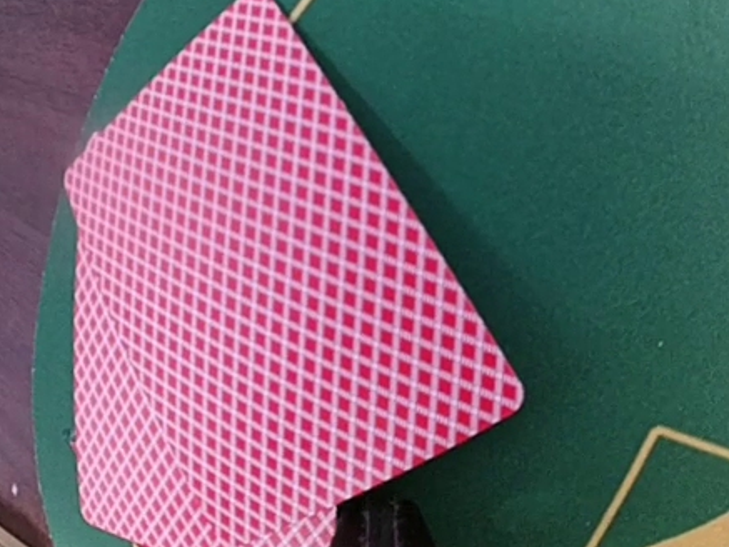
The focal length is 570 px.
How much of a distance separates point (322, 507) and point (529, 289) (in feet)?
0.16

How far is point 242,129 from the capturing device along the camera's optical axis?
0.10 metres

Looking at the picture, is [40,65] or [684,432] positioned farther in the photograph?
[40,65]

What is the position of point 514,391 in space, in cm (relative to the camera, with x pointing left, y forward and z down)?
(-2.1, 7.9, 1.7)

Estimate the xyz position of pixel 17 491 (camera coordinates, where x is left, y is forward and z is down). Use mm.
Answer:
(107, 145, 70)

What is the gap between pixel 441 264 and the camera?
0.08m

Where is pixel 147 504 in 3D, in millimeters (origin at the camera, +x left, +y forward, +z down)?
(43, 102, 47)

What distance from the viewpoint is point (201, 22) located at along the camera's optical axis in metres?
0.10

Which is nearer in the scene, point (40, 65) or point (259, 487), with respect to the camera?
point (259, 487)

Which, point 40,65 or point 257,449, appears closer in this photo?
point 257,449

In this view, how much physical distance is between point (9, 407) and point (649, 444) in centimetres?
16.1

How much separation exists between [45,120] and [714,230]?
14.5cm

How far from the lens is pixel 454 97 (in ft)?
0.28

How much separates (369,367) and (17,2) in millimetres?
138

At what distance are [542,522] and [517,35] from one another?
0.267 ft

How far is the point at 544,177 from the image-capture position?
3.27 inches

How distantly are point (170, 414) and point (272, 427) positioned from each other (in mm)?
22

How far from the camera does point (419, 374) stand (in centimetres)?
8.4

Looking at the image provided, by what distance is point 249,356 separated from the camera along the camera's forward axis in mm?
94

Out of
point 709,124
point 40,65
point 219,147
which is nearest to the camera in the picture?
point 709,124

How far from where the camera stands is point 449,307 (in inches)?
3.25

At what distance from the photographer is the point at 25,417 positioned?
138mm

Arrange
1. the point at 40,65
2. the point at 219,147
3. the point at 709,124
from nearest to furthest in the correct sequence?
1. the point at 709,124
2. the point at 219,147
3. the point at 40,65
